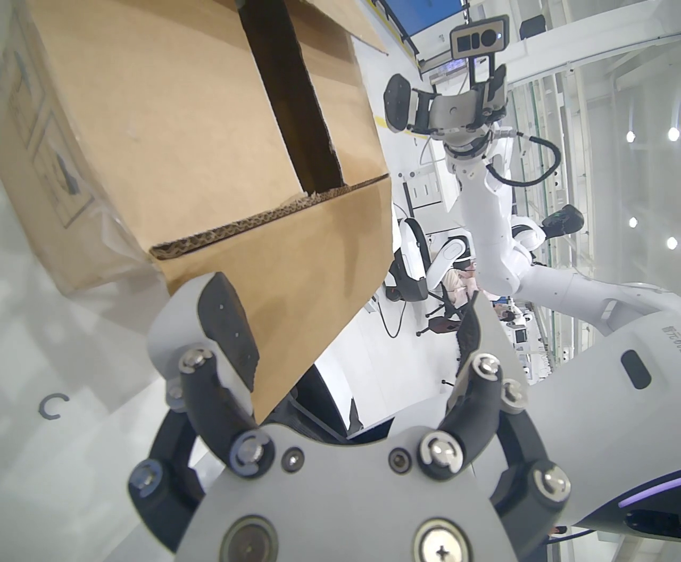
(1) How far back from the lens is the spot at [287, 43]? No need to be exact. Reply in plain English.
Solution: 8 inches, roughly.
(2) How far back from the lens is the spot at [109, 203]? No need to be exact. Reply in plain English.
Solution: 3 inches, roughly.
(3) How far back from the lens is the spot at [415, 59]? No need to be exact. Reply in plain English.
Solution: 167 inches, roughly.
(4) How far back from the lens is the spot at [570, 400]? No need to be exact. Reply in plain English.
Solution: 14 inches, roughly.
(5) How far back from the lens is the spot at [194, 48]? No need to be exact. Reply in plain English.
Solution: 4 inches, roughly.
